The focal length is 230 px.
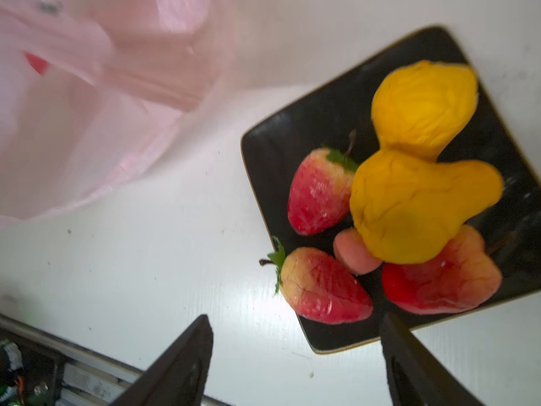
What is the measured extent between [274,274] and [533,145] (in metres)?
0.23

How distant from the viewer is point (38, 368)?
0.34 m

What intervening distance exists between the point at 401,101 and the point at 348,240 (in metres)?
0.10

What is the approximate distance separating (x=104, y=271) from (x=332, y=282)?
31.1 cm

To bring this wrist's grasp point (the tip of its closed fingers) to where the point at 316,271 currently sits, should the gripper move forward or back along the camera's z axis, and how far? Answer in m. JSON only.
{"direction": "forward", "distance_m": 0.065}

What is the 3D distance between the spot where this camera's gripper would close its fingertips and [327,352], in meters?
0.12

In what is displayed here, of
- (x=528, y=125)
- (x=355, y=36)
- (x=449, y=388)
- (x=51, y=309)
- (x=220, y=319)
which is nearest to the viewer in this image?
(x=449, y=388)

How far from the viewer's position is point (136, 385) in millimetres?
66

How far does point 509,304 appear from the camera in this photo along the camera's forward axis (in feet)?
0.49

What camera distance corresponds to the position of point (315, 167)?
17.2 centimetres

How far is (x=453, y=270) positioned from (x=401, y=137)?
0.08 m

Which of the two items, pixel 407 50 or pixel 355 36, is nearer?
pixel 407 50

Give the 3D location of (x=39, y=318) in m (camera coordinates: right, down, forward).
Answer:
(-0.329, 0.155, 0.372)

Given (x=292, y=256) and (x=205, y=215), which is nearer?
(x=292, y=256)

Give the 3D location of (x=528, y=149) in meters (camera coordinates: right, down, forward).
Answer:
(0.196, -0.038, 0.151)

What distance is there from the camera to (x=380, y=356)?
0.18 m

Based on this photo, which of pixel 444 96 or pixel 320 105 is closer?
pixel 444 96

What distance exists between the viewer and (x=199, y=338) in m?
0.09

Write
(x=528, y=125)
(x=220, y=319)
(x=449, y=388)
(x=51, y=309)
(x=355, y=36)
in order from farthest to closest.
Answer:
1. (x=51, y=309)
2. (x=220, y=319)
3. (x=355, y=36)
4. (x=528, y=125)
5. (x=449, y=388)

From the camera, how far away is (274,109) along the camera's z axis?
242 mm

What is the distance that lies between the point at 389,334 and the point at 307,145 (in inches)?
6.25

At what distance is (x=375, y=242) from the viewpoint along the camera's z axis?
13.0cm

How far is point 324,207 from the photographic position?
17.0 centimetres

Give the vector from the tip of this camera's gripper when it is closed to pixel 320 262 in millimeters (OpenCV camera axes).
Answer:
(27, -8, 69)

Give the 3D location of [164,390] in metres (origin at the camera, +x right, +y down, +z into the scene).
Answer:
(-0.029, 0.048, 0.068)

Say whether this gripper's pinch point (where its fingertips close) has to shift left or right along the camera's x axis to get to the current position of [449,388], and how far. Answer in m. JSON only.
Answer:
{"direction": "right", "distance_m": 0.037}

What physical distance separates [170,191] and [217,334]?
0.16m
